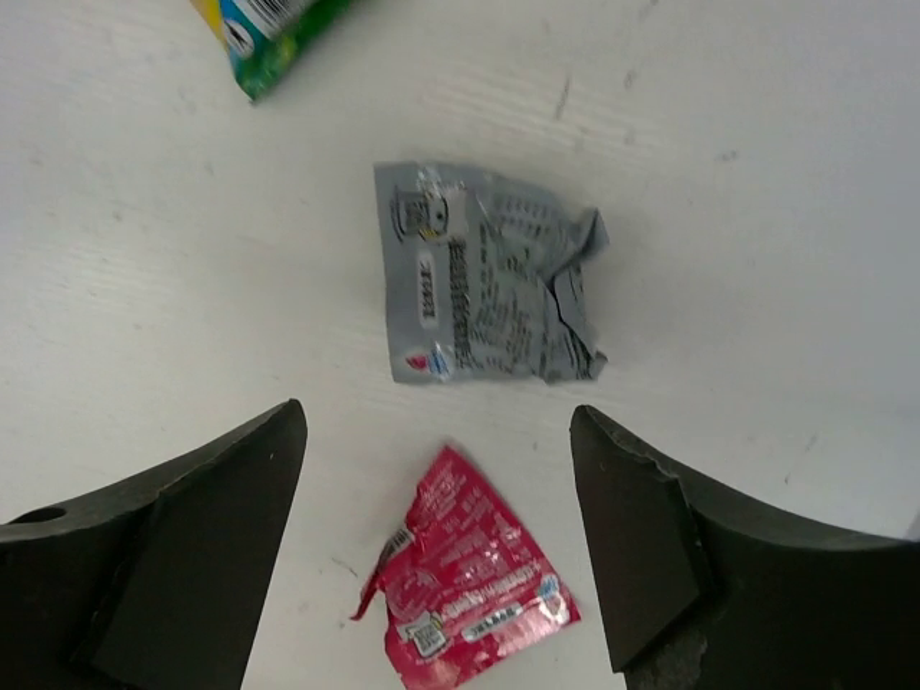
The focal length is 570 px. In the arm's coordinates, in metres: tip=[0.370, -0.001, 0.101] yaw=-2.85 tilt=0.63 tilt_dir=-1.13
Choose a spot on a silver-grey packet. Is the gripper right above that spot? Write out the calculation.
Silver-grey packet: pixel (483, 250)
Where the gripper would land: (465, 345)
Offset right in the picture ≈ 0.007 m
Offset up in the picture ≈ 0.038 m
Picture right, in the arm's axes = (cos(yaw), sin(yaw)) = (cos(-2.85), sin(-2.85)) = (-0.958, -0.287)
Picture up, in the arm's axes = (-sin(yaw), cos(yaw)) = (0.287, -0.958)
Move = offset right · picture right + offset up · picture up = 0.007 · (-0.958, -0.287) + 0.038 · (0.287, -0.958) = (0.004, -0.038) m
Goal = tip + move = (0.370, -0.001) + (0.004, -0.038) = (0.374, -0.039) m
Length of the move = √(0.004² + (-0.038)²) = 0.038 m
Lined up (within 0.02 m)? 0.038 ≥ 0.02, so no
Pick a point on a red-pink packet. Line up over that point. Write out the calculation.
Red-pink packet: pixel (475, 592)
Where the gripper would land: (465, 345)
Offset right in the picture ≈ 0.004 m
Offset up in the picture ≈ -0.118 m
Picture right, in the arm's axes = (cos(yaw), sin(yaw)) = (cos(-2.85), sin(-2.85)) = (-0.958, -0.287)
Picture up, in the arm's axes = (-sin(yaw), cos(yaw)) = (0.287, -0.958)
Move = offset right · picture right + offset up · picture up = 0.004 · (-0.958, -0.287) + (-0.118) · (0.287, -0.958) = (-0.038, 0.112) m
Goal = tip + move = (0.370, -0.001) + (-0.038, 0.112) = (0.332, 0.111) m
Length of the move = √((-0.038)² + 0.112²) = 0.118 m
Lined up before the move (within 0.02 m)? 0.118 ≥ 0.02, so no
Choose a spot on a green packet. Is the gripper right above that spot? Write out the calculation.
Green packet: pixel (263, 35)
Where the gripper would land: (465, 345)
Offset right in the picture ≈ -0.069 m
Offset up in the picture ≈ 0.110 m
Picture right, in the arm's axes = (cos(yaw), sin(yaw)) = (cos(-2.85), sin(-2.85)) = (-0.958, -0.287)
Picture up, in the arm's axes = (-sin(yaw), cos(yaw)) = (0.287, -0.958)
Move = offset right · picture right + offset up · picture up = -0.069 · (-0.958, -0.287) + 0.110 · (0.287, -0.958) = (0.098, -0.086) m
Goal = tip + move = (0.370, -0.001) + (0.098, -0.086) = (0.468, -0.087) m
Length of the move = √(0.098² + (-0.086)²) = 0.130 m
Lined up (within 0.02 m)? 0.130 ≥ 0.02, so no
